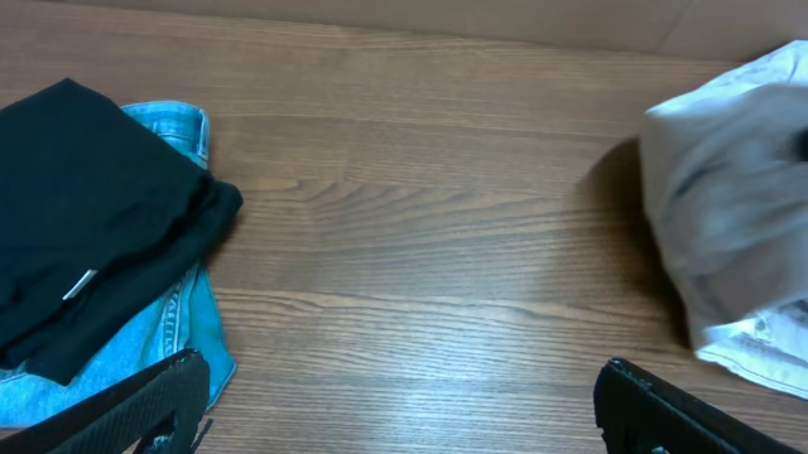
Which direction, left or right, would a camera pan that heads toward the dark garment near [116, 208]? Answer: left
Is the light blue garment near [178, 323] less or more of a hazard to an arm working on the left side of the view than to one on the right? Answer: more
